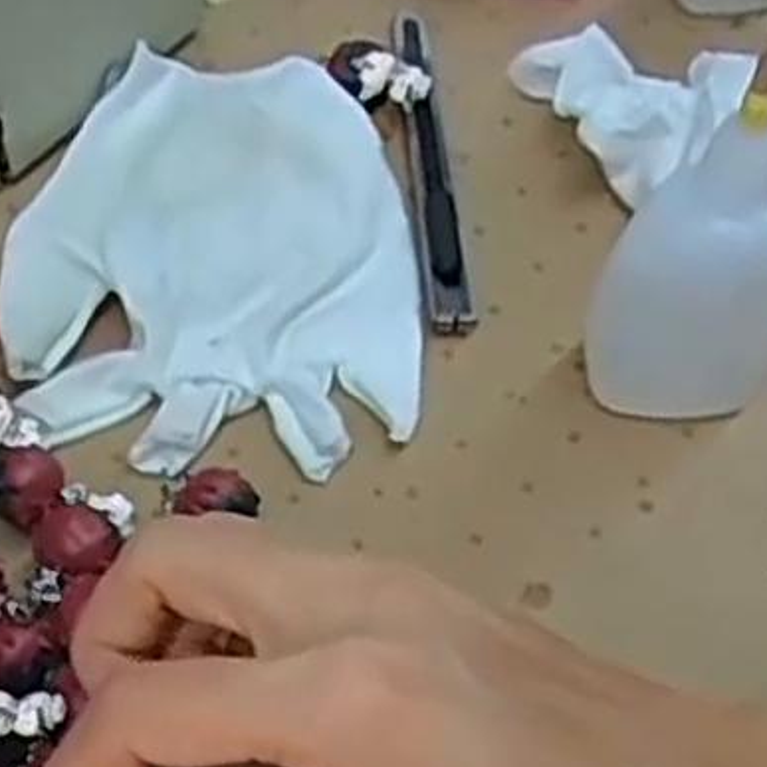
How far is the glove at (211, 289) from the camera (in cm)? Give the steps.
Edges: (142, 44), (142, 474)
True size parallel to the image plane ≈ 11.3 cm
Size in the image = 474 − 44 = 430 px
Focal length ≈ 1460 px
Depth = focal length × true size ÷ size in the image = 1460 × 11.3 ÷ 430 = 38.4 cm
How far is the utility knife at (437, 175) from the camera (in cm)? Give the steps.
Edges: (401, 18), (454, 336)
True size parallel to the image plane ≈ 8.8 cm
Size in the image = √((454 − 401)² + (336 − 18)²) = 322 px
Depth = focal length × true size ÷ size in the image = 1460 × 8.8 ÷ 322 = 39.9 cm
